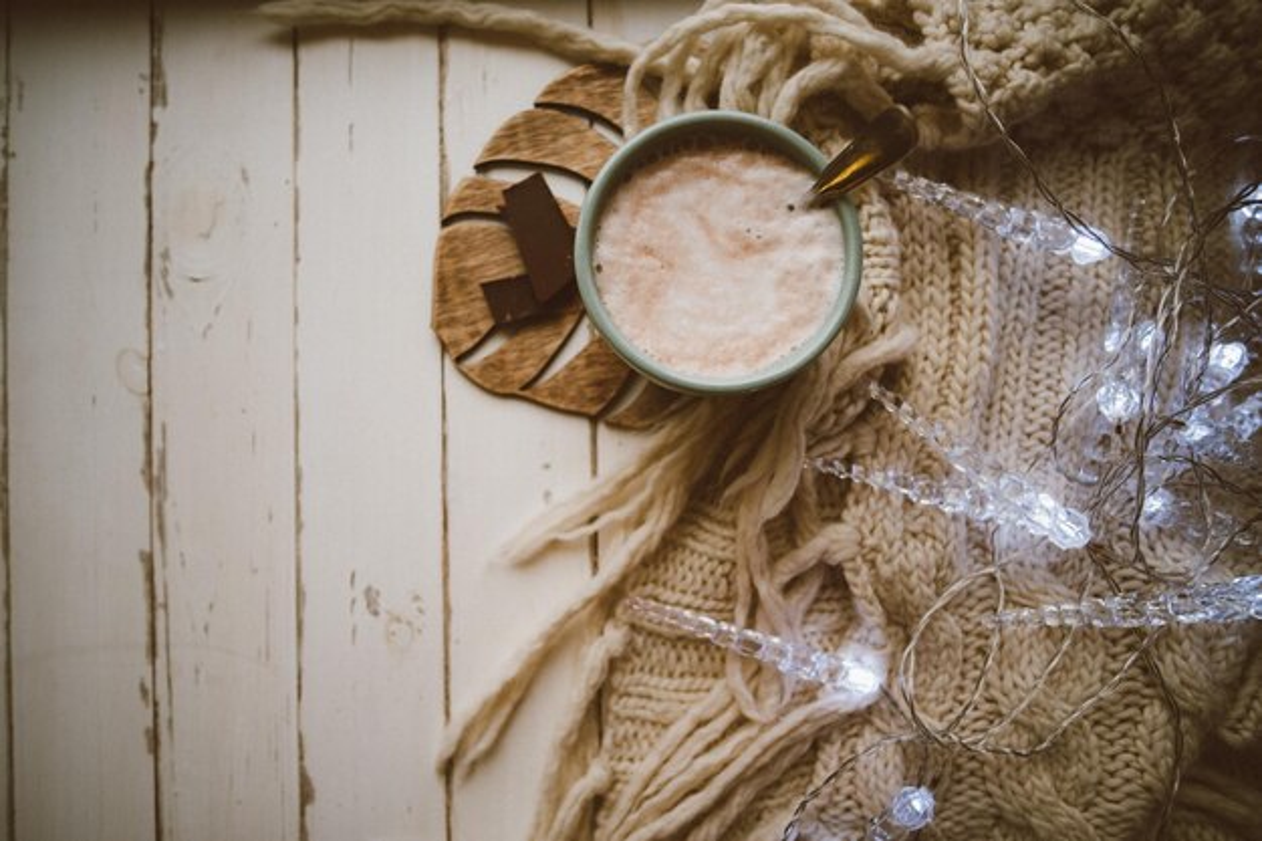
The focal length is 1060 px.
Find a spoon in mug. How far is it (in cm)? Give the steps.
Location: (867, 154)
Edges: (811, 200), (914, 117)
Span in pixels = sqrt((914 - 811)**2 + (200 - 117)**2) = 132 px
Physical span ~ 4.3 cm
Depth = focal length * physical span / span in pixels = 1060 * 4.3 / 132 = 34.5 cm
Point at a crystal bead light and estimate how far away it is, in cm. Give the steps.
Location: (761, 648)
Edges: (623, 604), (879, 686)
Span in pixels = sqrt((879 - 623)**2 + (686 - 604)**2) = 269 px
Physical span ~ 9.7 cm
Depth = focal length * physical span / span in pixels = 1060 * 9.7 / 269 = 38.2 cm
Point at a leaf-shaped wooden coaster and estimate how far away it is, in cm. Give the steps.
Location: (502, 259)
Edges: (535, 400), (539, 97)
Span in pixels = sqrt((539 - 535)**2 + (400 - 97)**2) = 303 px
Physical span ~ 11.4 cm
Depth = focal length * physical span / span in pixels = 1060 * 11.4 / 303 = 39.9 cm
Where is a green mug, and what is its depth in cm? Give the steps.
Location: (658, 146)
Edges: (658, 124), (773, 382)
Span in pixels = sqrt((773 - 658)**2 + (382 - 124)**2) = 282 px
Physical span ~ 9.6 cm
Depth = focal length * physical span / span in pixels = 1060 * 9.6 / 282 = 36.1 cm
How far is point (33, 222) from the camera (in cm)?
41.1
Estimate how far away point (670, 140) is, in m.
0.367
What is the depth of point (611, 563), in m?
0.391
